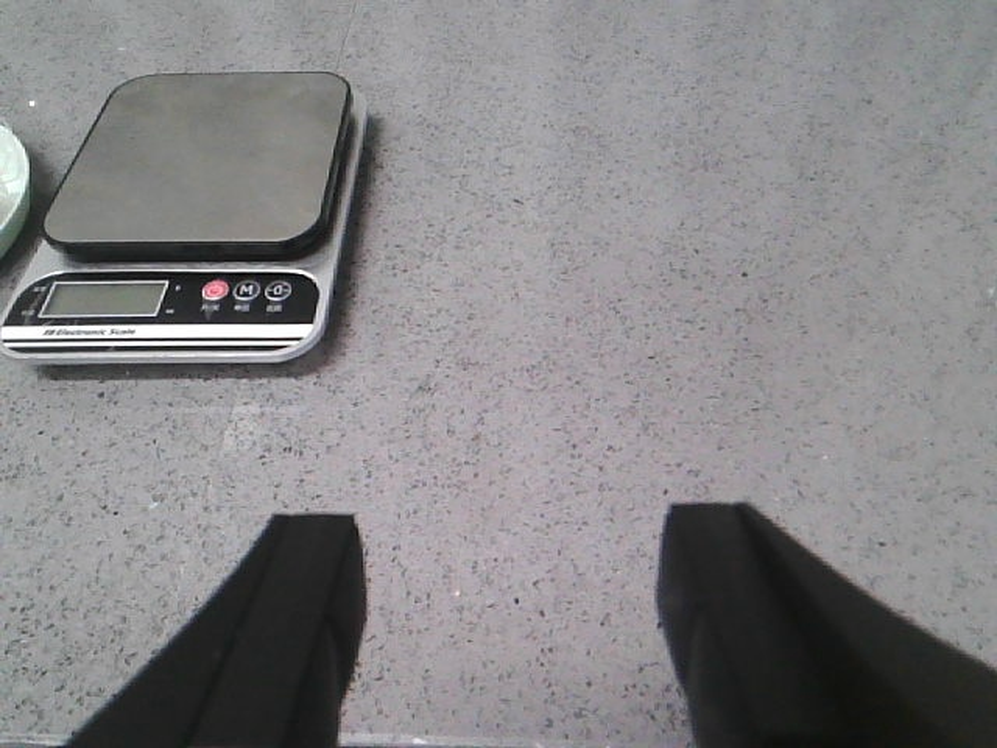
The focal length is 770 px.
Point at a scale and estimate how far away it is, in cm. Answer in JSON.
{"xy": [192, 242], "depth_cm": 36.0}
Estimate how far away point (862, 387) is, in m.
0.340
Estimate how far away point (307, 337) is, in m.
0.339
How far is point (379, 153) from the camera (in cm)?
45.5
